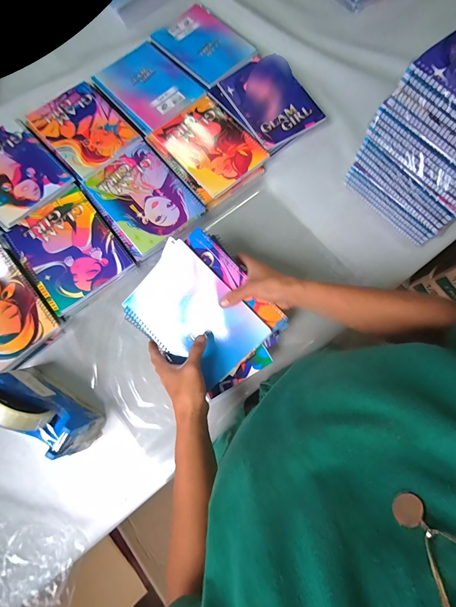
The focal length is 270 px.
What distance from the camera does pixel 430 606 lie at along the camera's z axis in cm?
11.9

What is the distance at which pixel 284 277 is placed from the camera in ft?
1.26

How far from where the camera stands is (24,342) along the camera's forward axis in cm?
46.7

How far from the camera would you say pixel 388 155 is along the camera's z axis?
441 millimetres

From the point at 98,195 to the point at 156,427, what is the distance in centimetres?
43.9

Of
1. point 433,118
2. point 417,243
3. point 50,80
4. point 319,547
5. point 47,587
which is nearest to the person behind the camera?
point 319,547

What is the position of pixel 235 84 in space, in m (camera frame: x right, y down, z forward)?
(0.017, -0.469, 0.577)

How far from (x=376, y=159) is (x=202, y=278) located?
36.9cm

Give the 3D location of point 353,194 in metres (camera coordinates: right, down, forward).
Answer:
(0.255, -0.222, 0.546)

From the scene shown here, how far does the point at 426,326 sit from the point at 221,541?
0.998ft

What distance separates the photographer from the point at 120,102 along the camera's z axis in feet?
1.88

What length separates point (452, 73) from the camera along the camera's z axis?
0.32m

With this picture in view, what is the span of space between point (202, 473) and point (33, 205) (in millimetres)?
548

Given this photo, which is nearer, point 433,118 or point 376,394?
point 376,394

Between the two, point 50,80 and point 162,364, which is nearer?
point 162,364

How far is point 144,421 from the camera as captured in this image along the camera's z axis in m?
0.47

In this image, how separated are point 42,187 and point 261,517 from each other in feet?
2.06

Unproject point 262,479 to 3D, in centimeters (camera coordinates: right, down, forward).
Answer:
(2.8, 13.8, 21.7)

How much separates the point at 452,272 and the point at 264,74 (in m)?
0.87

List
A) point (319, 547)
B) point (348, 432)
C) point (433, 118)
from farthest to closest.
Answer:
point (433, 118)
point (348, 432)
point (319, 547)

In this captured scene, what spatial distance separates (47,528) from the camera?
17.08 inches

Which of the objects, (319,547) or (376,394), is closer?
(319,547)

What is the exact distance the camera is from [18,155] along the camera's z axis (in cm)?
54.6
